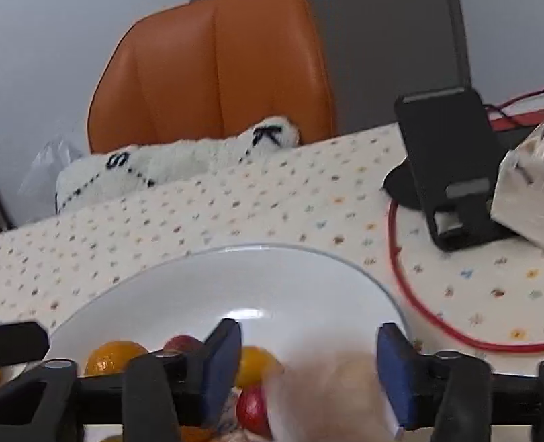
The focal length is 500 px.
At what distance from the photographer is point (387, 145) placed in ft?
1.482

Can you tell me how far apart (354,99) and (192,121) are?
3.285ft

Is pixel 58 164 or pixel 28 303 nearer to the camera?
pixel 28 303

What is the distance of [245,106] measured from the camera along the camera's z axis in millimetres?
792

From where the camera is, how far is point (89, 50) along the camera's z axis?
63.44 inches

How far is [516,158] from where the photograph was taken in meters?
0.253

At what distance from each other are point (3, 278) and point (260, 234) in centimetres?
27.2

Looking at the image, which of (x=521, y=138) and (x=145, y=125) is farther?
(x=145, y=125)

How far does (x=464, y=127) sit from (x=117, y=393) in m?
0.303

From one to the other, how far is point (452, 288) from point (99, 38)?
5.383ft

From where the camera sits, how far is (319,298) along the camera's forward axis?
257 millimetres

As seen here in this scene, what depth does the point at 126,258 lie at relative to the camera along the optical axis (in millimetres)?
412

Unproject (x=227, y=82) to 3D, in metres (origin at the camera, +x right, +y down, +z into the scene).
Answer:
(-0.075, -0.228, 0.805)

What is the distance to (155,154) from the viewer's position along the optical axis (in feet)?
2.563

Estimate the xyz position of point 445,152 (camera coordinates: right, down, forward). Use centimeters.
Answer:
(11.7, -4.6, 32.3)

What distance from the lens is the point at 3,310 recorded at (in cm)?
39.3

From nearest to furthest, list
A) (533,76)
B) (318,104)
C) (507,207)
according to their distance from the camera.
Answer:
(507,207), (318,104), (533,76)
